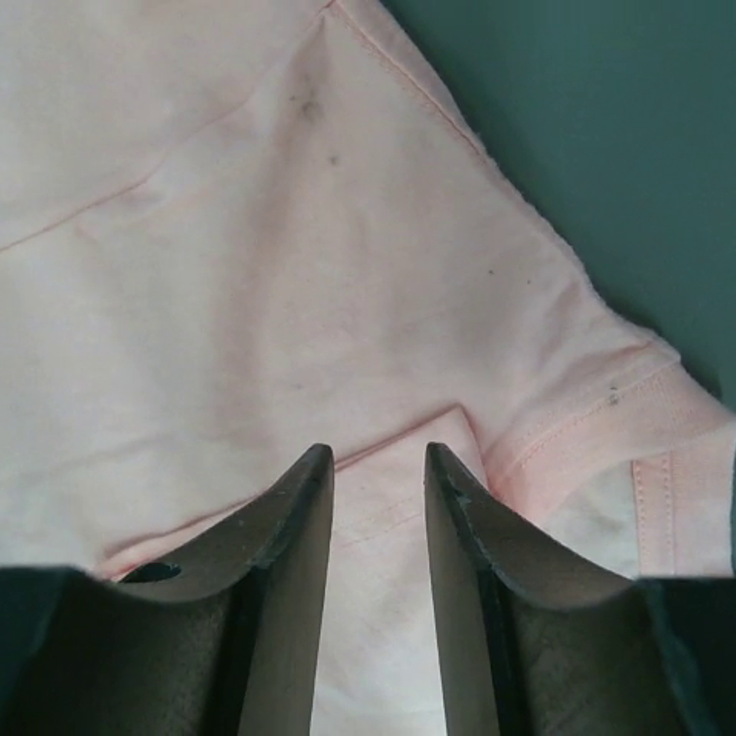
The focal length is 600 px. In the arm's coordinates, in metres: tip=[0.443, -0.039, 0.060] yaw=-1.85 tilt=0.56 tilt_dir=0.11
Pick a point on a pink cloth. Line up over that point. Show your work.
Pink cloth: pixel (213, 236)
Where the gripper would land: (408, 396)
Offset right in the image: about -0.058 m
Offset up in the image: about 0.047 m
Image right, in the arm's axes = (cos(yaw), sin(yaw)) = (cos(-1.85), sin(-1.85)) = (-0.276, -0.961)
Image up, in the arm's axes = (-sin(yaw), cos(yaw)) = (0.961, -0.276)
Move = offset right * image right + offset up * image up = -0.058 * (-0.276, -0.961) + 0.047 * (0.961, -0.276) = (0.061, 0.043) m
Goal = tip + move = (0.443, -0.039) + (0.061, 0.043) = (0.504, 0.004) m
Length of the move = sqrt(0.061^2 + 0.043^2) = 0.075 m
Already lined up (within 0.02 m)? 0.075 >= 0.02, so no
